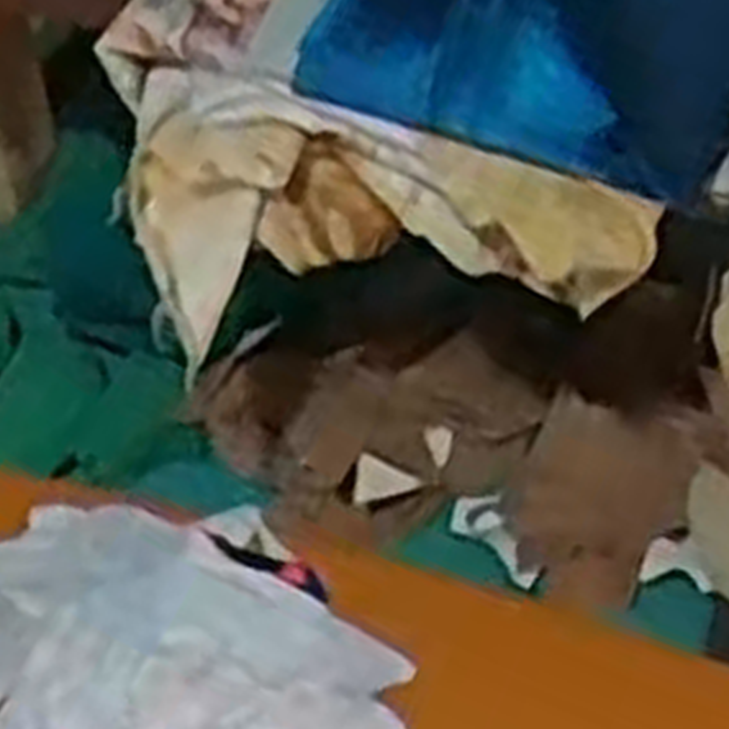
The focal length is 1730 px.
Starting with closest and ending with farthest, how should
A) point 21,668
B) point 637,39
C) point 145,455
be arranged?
1. point 637,39
2. point 21,668
3. point 145,455

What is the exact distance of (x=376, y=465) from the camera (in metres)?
0.92

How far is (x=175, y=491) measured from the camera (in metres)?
0.99

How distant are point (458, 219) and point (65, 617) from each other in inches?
9.37

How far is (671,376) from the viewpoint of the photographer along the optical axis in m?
1.03

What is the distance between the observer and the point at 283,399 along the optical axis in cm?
96.3

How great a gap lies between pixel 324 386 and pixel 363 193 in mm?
241

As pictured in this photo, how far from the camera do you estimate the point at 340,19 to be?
71.5cm

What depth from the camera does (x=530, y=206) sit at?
703mm

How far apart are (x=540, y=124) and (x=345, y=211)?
107mm

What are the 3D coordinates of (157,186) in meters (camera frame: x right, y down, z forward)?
(-0.089, -0.078, 0.760)

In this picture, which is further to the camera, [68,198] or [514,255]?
[68,198]

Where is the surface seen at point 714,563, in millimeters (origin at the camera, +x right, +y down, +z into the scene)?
(181, 103, 891)

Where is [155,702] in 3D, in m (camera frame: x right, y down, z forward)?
(-0.085, 0.138, 0.733)

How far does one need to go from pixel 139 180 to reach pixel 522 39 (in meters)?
0.18

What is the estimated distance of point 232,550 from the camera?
0.78 metres

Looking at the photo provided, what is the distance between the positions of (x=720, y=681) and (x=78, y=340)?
1.532ft

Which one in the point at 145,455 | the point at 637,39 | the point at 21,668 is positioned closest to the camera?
the point at 637,39

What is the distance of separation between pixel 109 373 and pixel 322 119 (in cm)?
34.7

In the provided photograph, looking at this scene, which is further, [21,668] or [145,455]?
[145,455]

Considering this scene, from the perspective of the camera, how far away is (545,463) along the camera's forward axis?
0.95m

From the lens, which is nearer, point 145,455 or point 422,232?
point 422,232

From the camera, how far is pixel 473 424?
965 millimetres
